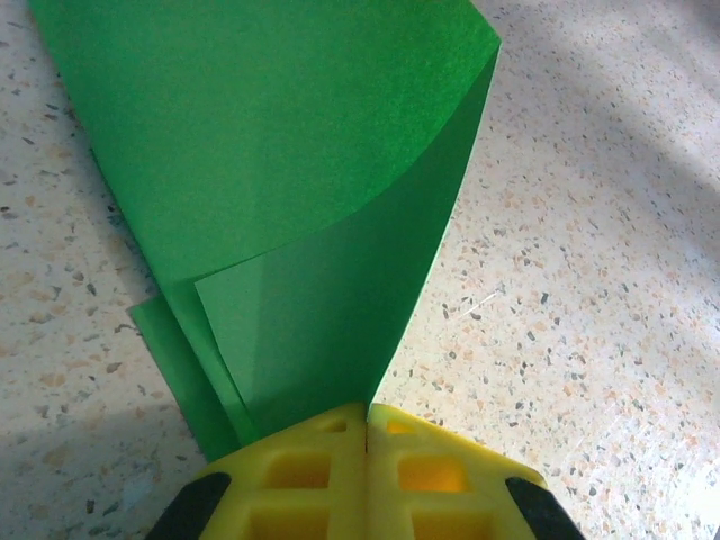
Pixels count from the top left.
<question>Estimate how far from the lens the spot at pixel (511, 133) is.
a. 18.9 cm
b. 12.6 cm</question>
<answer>a.</answer>
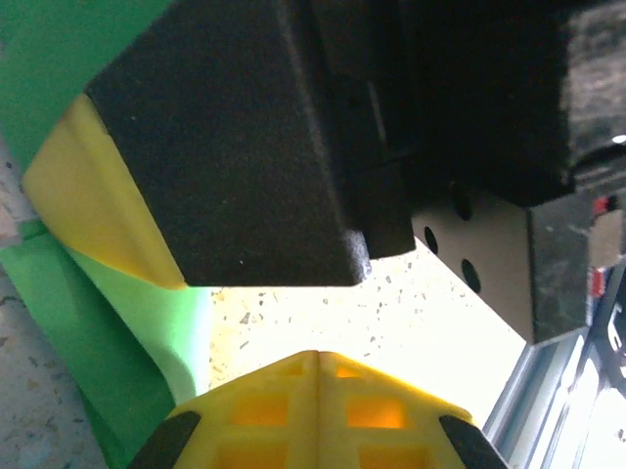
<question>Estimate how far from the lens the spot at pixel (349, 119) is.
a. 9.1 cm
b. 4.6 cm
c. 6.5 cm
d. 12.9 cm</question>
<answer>c.</answer>
